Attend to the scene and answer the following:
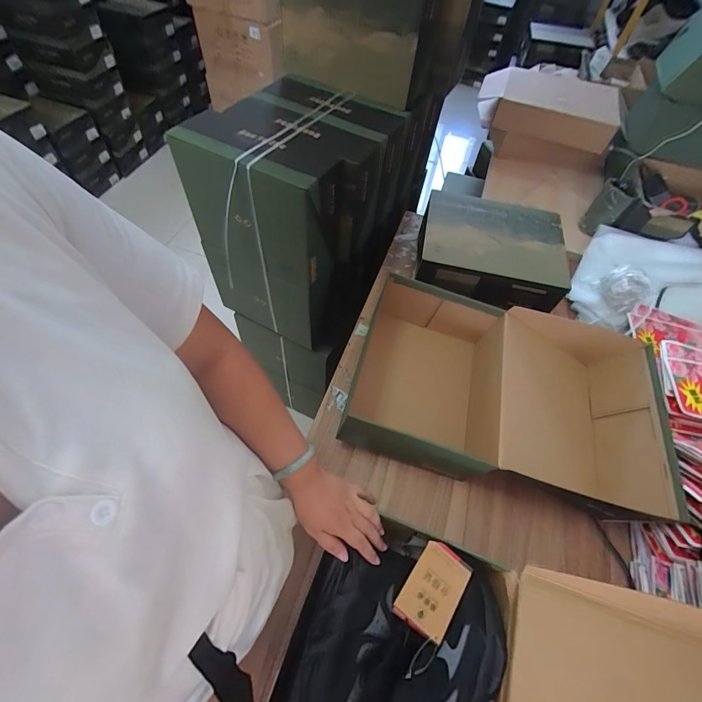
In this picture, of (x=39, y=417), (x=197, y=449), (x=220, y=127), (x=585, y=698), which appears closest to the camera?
(x=39, y=417)

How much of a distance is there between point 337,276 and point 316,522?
0.627 meters

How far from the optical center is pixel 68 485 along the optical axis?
0.577 ft

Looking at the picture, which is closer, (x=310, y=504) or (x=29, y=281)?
(x=29, y=281)

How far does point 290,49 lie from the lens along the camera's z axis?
822 millimetres

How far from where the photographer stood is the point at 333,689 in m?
0.414

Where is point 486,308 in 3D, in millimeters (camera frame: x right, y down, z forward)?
(278, -86, 733)

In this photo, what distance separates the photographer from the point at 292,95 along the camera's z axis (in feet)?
2.802

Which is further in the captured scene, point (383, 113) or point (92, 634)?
point (383, 113)

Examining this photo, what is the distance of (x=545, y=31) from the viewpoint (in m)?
1.948

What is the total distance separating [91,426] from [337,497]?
343 millimetres

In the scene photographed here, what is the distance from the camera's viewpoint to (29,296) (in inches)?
7.21

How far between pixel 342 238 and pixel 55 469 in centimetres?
73.8

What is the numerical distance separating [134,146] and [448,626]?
2.876 m

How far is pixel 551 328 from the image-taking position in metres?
0.735

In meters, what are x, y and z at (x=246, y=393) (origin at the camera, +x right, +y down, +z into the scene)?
(-0.116, 0.047, 0.396)

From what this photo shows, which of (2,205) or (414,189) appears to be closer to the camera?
(2,205)

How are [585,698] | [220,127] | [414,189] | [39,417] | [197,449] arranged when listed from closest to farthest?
[39,417] → [197,449] → [585,698] → [220,127] → [414,189]

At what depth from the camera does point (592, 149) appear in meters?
1.189

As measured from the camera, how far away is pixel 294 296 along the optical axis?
87.6 centimetres

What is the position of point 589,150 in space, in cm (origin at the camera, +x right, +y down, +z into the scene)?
(79.4, -66.8, 119.6)

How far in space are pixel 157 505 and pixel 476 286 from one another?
0.774m

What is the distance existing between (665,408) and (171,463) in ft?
2.637
